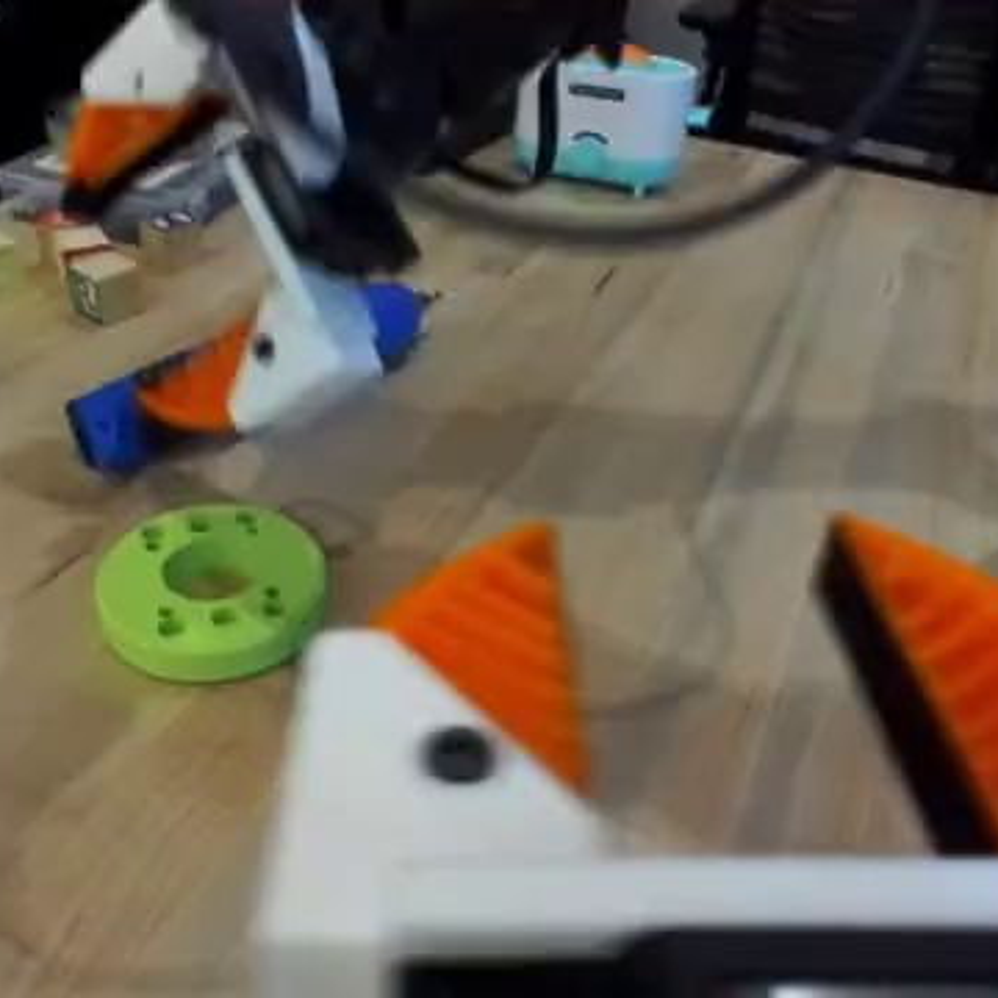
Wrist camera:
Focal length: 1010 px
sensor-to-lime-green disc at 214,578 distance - 41.2 centimetres.
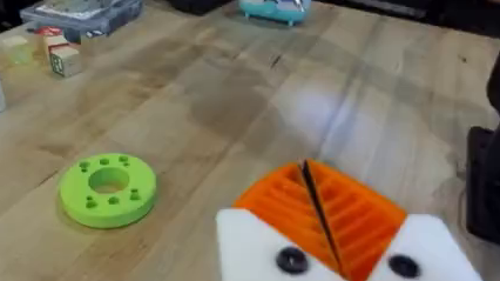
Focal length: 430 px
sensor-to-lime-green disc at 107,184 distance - 41.7 centimetres.
